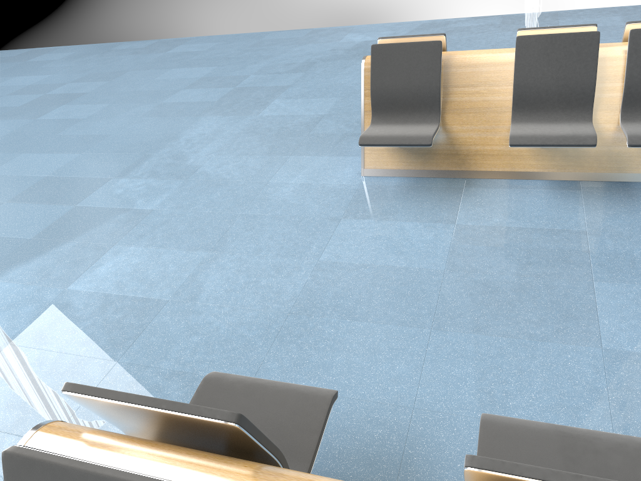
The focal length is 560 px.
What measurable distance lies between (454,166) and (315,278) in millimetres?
1466

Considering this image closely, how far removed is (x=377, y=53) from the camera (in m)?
3.90

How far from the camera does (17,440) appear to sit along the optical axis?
2412 mm

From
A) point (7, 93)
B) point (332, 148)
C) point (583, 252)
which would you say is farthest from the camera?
point (7, 93)

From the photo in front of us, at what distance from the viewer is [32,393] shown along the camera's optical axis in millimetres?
2226

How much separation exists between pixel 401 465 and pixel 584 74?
272cm

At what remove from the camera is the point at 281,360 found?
103 inches

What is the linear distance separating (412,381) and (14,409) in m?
1.84

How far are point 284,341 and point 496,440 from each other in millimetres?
1305

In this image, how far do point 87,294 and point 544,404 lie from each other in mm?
2553

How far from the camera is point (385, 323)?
2744 millimetres

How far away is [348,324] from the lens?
9.11 ft

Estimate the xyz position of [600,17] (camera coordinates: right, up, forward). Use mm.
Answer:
(3665, 2912, 7263)

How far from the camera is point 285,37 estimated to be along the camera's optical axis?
878 cm

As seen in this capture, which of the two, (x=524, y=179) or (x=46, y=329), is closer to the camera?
(x=46, y=329)

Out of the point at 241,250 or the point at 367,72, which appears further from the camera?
the point at 367,72

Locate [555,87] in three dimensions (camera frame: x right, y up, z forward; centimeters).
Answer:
(151, 98, 356)

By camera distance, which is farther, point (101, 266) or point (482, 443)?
point (101, 266)

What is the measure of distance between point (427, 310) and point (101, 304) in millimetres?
1845

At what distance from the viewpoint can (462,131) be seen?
3877 mm

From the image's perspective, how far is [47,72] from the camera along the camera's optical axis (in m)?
8.89

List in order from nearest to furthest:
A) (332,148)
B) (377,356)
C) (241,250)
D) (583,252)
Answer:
(377,356) < (583,252) < (241,250) < (332,148)

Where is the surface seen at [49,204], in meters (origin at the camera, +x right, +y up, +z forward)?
(-2.20, 0.29, 4.50)
